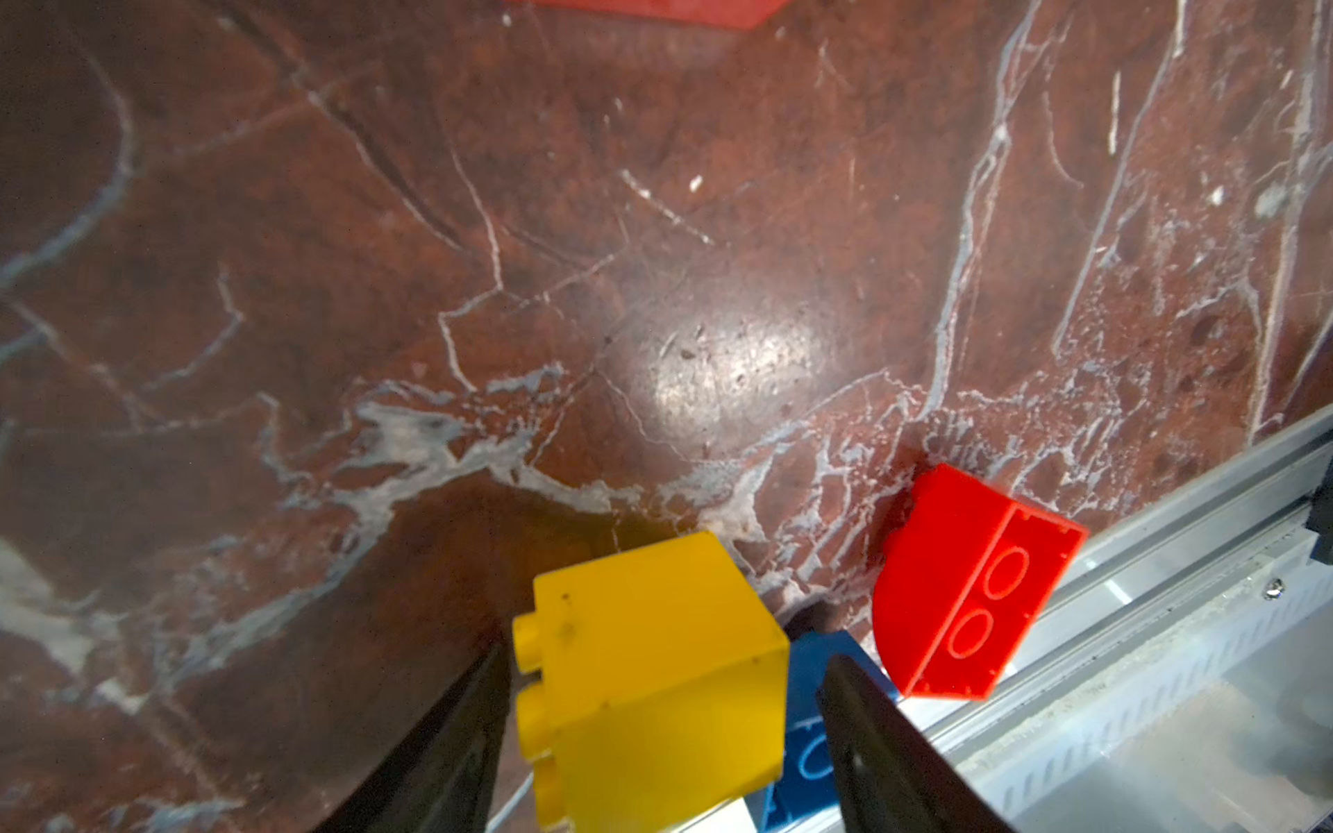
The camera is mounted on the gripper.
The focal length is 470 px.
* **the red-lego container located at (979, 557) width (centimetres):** 3.7
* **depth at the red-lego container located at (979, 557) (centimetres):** 9.8
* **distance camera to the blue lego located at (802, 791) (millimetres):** 110
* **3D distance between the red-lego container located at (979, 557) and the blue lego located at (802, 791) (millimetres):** 66
